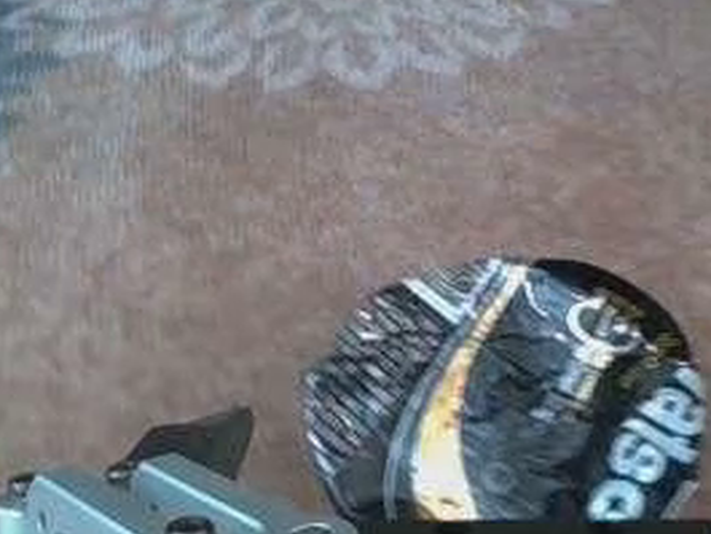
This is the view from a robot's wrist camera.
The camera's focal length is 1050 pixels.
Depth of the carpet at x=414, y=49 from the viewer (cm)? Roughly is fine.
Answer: 46 centimetres
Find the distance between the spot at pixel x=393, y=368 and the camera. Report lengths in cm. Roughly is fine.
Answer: 25 centimetres
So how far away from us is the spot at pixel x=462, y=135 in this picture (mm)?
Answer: 404 millimetres
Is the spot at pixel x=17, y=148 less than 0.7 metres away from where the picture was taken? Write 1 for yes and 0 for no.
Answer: 1
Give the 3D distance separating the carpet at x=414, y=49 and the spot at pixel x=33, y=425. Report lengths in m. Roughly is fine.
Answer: 0.24 metres
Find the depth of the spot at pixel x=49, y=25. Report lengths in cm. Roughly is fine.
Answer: 49 centimetres
